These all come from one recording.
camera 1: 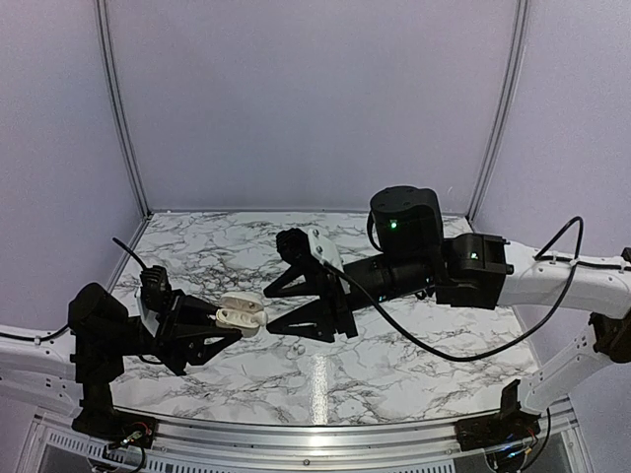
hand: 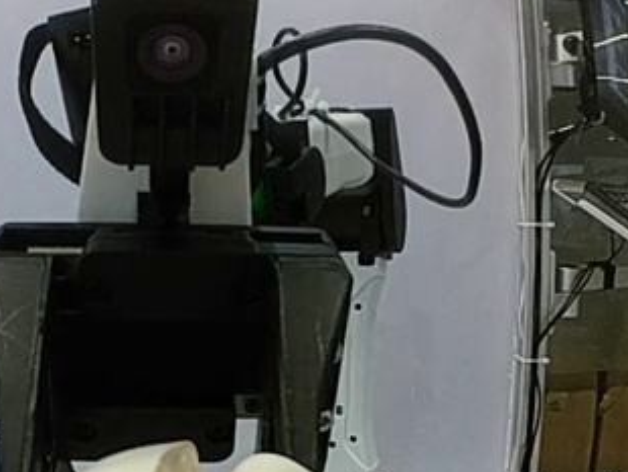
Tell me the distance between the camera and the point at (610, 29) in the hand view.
72.0cm
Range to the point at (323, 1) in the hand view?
76.1cm
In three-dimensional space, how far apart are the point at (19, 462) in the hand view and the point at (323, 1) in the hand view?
72.0cm
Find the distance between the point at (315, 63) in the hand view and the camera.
76.2cm
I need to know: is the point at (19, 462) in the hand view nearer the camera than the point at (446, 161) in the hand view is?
Yes
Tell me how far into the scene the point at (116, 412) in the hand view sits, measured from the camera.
18.4cm
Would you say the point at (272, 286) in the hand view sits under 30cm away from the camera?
Yes
